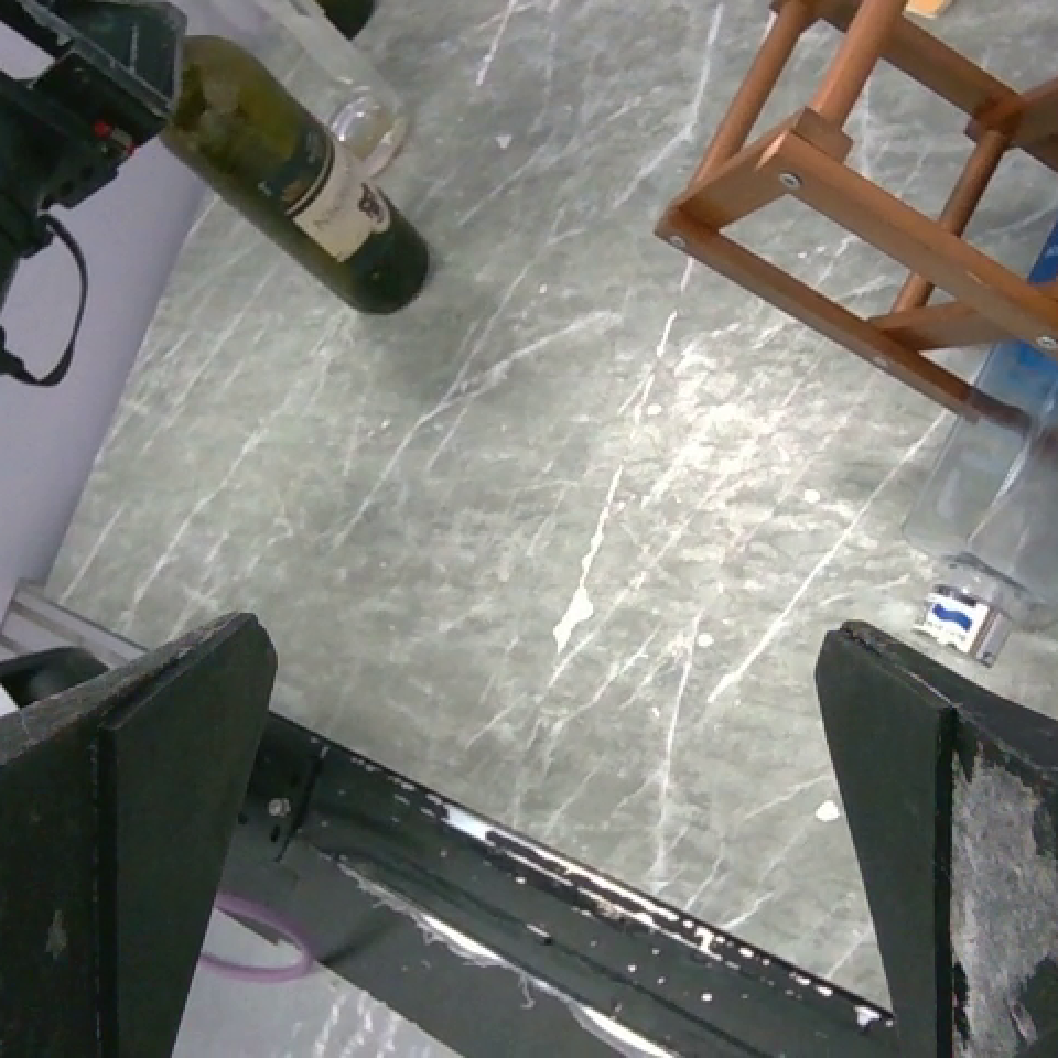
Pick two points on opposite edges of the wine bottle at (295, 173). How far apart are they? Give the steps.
Real span ≈ 7.3 cm
Edge pixels: (251, 221), (330, 135)
Apparent span = √((330 − 251)² + (221 − 135)²) = 117 px
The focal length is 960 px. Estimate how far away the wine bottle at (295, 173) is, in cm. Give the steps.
Distance from the camera = focal length × real span ÷ apparent span = 960 × 7.3 ÷ 117 = 59.9 cm
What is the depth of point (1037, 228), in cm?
48.3
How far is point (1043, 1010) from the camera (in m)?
0.079
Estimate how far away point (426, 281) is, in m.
0.683
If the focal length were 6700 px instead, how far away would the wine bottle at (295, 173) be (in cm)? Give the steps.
Distance from the camera = focal length × real span ÷ apparent span = 6700 × 7.3 ÷ 117 = 418.0 cm
